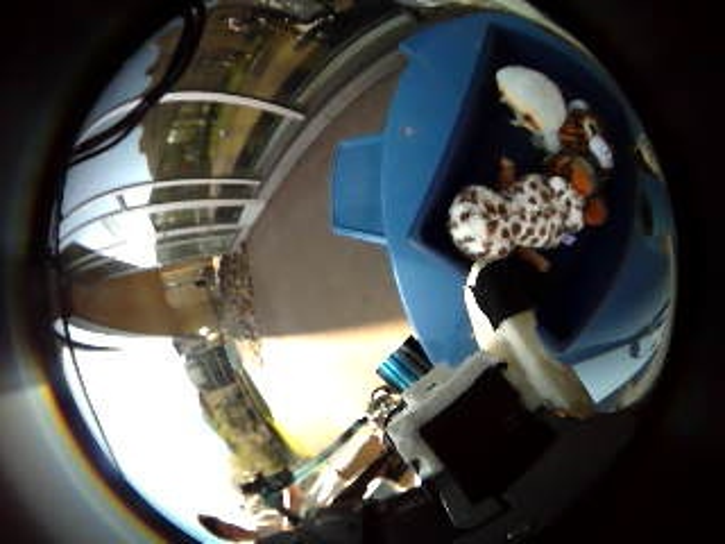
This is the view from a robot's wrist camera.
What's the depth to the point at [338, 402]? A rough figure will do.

approx. 210 cm

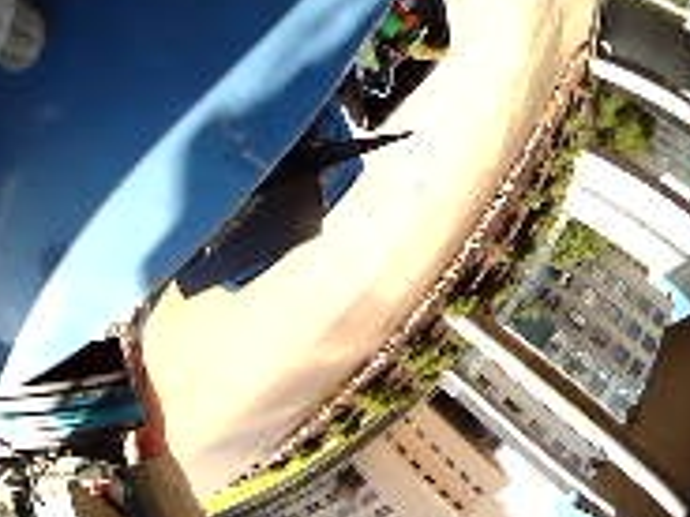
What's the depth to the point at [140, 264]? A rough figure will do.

approx. 13 cm

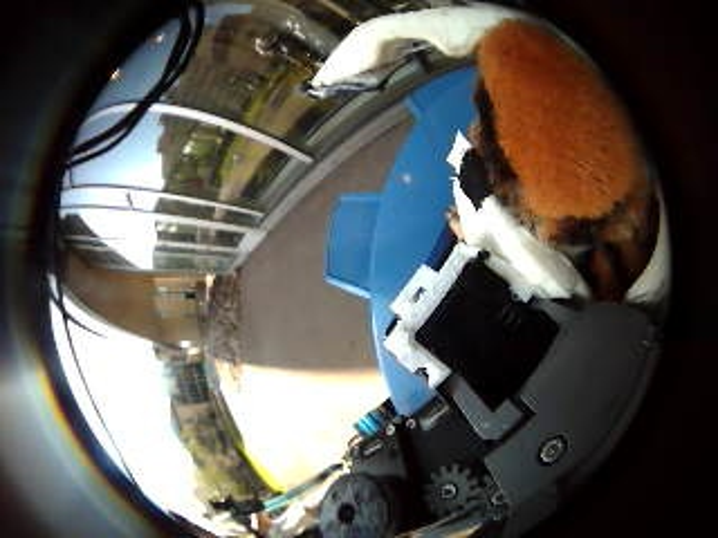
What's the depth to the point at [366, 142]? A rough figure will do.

approx. 128 cm

